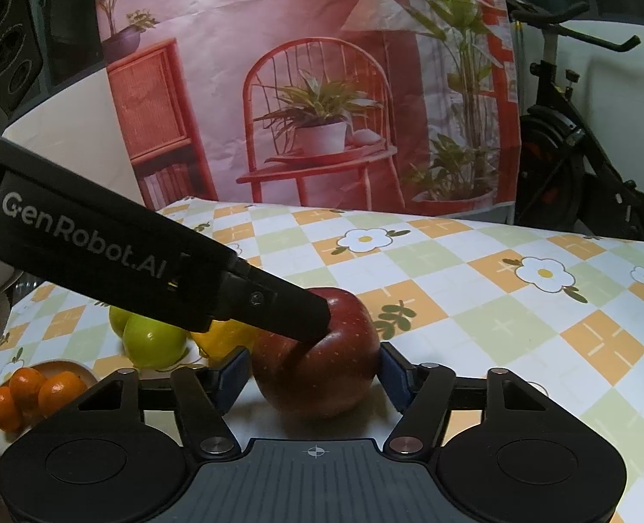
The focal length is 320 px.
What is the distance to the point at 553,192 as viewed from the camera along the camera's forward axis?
0.921 meters

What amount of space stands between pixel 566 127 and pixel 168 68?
1205mm

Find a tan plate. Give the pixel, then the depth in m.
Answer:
(69, 365), 0.173 m

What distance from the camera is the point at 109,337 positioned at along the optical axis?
24.2cm

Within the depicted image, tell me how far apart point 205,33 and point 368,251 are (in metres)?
0.735

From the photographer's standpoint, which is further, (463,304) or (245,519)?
(463,304)

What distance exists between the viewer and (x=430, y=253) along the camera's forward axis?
284 millimetres

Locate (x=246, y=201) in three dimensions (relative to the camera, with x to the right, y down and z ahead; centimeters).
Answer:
(-20.8, -16.7, 86.8)

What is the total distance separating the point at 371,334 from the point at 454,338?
0.289ft

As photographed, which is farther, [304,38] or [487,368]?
[304,38]

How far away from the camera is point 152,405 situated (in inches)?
3.17

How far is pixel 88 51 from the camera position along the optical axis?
2.810ft

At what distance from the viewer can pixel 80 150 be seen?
0.902 metres

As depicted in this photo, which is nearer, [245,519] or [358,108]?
[245,519]

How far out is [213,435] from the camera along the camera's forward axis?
0.192 ft

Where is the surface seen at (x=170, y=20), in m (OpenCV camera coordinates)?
(-0.378, -0.624, 0.579)

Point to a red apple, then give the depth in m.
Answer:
[327,371], 0.121 m

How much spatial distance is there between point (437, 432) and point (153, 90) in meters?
0.891

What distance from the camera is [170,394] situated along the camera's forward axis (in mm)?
82
